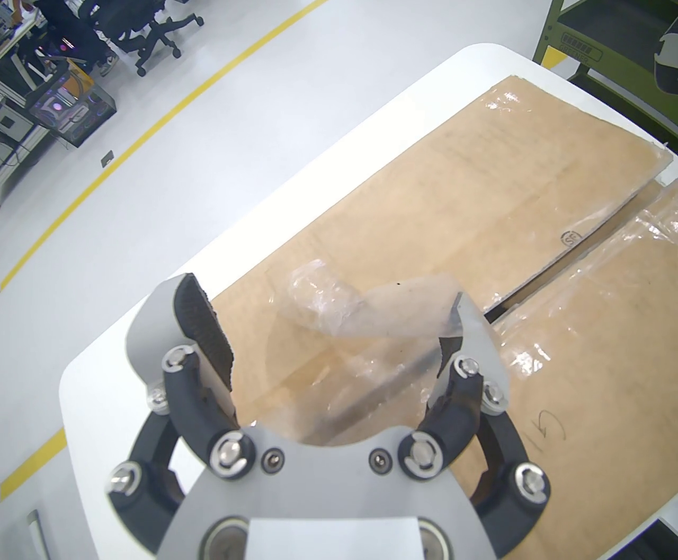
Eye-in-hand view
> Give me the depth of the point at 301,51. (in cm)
143.5 cm
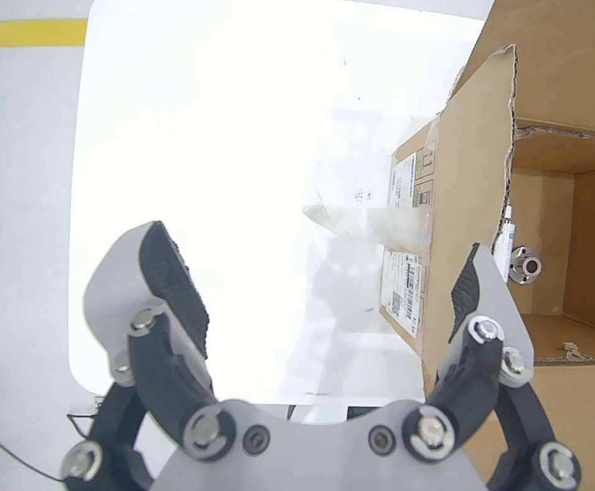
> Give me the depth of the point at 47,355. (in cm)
107.0 cm
